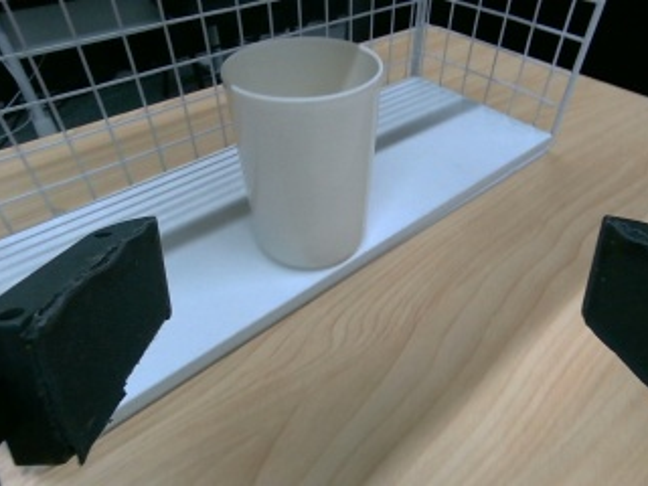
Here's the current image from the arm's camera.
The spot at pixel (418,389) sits 208 millimeters from the camera.
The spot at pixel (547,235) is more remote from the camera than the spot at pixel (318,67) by 59 millimeters.
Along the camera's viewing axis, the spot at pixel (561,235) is 285 millimeters out.
